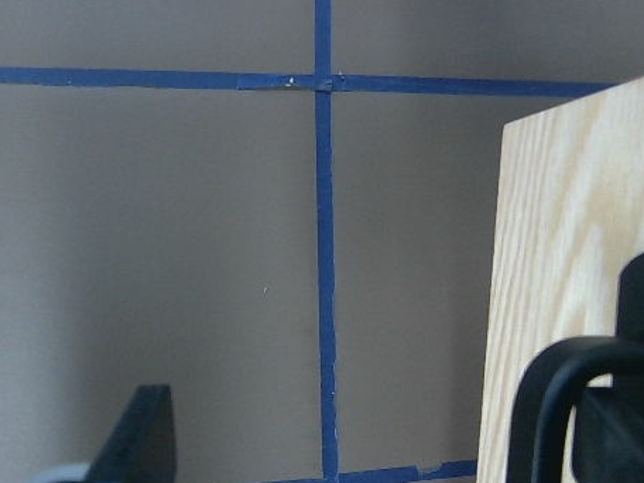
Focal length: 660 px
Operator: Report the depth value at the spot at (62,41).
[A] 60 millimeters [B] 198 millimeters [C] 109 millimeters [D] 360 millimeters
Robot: D
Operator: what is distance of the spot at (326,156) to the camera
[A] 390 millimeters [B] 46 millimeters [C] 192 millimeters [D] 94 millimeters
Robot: A
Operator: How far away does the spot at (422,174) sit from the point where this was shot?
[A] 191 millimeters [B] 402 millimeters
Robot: B
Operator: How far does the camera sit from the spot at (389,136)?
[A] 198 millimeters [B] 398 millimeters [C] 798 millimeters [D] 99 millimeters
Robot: B
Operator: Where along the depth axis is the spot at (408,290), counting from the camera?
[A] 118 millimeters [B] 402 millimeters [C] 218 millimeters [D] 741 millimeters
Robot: B
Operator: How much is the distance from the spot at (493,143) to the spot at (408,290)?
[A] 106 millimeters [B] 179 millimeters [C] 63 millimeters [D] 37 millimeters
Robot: A
